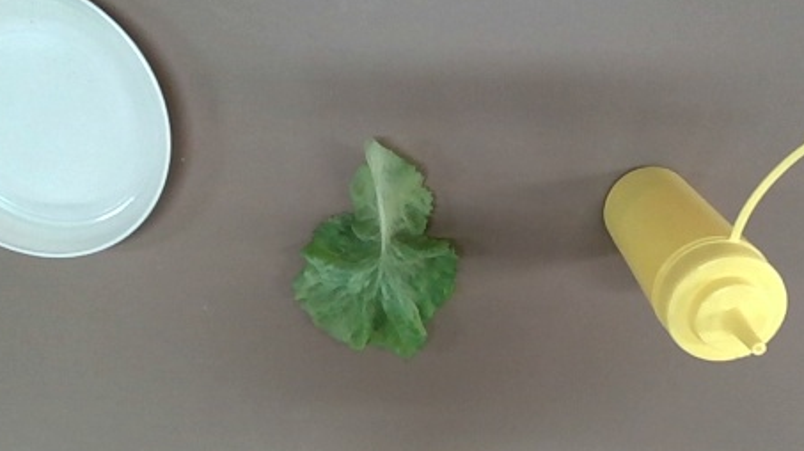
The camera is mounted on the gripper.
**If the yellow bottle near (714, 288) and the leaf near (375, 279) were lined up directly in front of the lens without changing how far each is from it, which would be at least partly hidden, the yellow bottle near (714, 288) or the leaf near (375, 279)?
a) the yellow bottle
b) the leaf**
b

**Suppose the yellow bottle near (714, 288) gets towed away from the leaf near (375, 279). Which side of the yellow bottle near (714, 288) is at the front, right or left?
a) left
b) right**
b

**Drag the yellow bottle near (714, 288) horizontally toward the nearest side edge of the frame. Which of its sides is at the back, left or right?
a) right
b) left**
b

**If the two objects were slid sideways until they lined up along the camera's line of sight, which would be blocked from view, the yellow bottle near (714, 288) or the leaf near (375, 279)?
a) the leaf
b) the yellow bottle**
a

